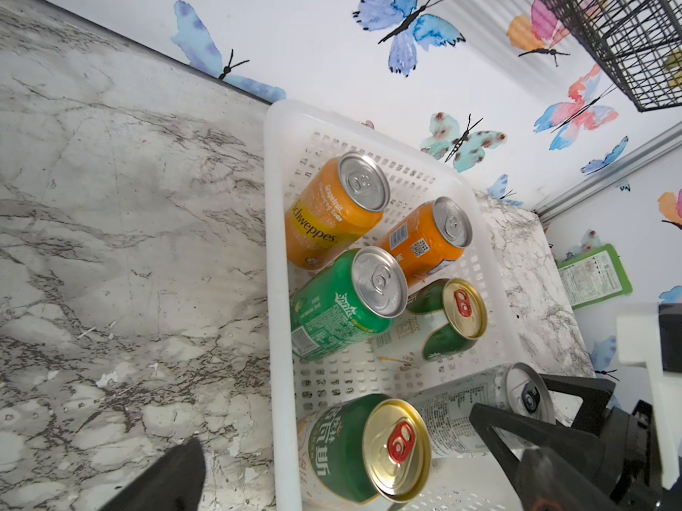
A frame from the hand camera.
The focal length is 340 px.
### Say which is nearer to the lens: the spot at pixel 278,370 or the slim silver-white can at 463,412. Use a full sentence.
Looking at the spot at pixel 278,370 and the slim silver-white can at 463,412, what sits nearer the lens is the spot at pixel 278,370.

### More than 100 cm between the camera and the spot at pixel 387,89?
No

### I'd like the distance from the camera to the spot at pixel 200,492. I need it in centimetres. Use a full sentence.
The distance from the camera to the spot at pixel 200,492 is 9.8 cm.

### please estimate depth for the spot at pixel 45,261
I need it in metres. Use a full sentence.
The distance between the lens and the spot at pixel 45,261 is 0.254 m.

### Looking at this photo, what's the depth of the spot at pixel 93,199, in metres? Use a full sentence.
From the viewpoint of this photo, the spot at pixel 93,199 is 0.287 m away.

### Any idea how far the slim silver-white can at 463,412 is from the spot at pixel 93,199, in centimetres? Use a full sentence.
The distance separating the slim silver-white can at 463,412 and the spot at pixel 93,199 is roughly 32.5 cm.

